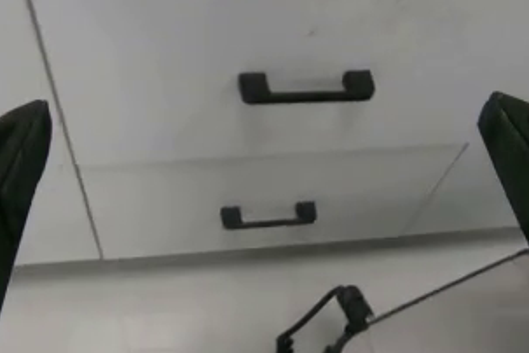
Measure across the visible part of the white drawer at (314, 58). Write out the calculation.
True size: about 36.4 cm
Edges: (51, 63), (527, 55)
Apparent size = sqrt((527 - 51)^2 + (63 - 55)^2) = 476 px
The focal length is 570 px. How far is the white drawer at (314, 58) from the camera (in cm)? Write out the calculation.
Distance = focal length * true size / apparent size = 570 * 36.4 / 476 = 43.6 cm
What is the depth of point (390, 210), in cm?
65.4
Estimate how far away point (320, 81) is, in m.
0.443
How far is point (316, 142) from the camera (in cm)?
51.4
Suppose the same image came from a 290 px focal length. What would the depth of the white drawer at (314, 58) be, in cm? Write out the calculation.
Distance = focal length * true size / apparent size = 290 * 36.4 / 476 = 22.2 cm
